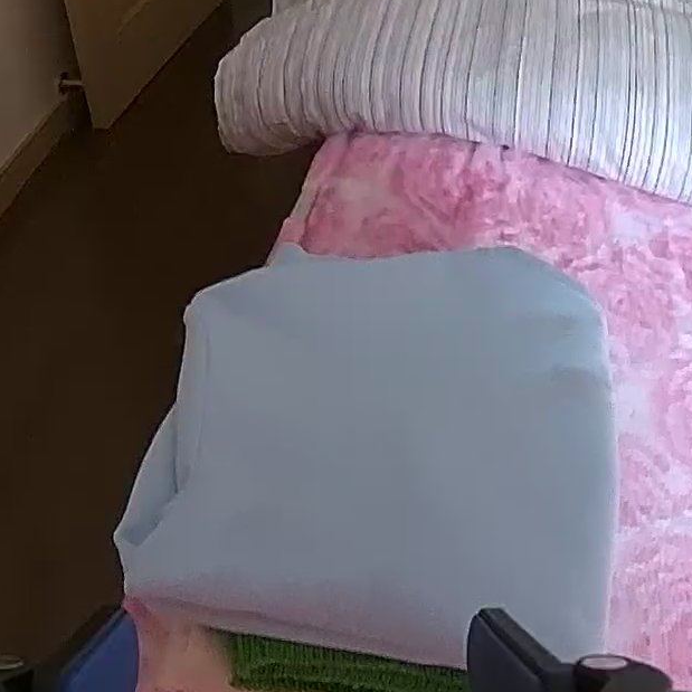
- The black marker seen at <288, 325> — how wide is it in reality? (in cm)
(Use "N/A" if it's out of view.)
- N/A
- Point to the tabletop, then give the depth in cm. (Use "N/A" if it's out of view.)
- N/A
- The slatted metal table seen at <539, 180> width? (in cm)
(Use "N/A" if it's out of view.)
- N/A
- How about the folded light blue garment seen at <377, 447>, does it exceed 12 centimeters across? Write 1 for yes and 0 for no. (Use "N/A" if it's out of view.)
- 1
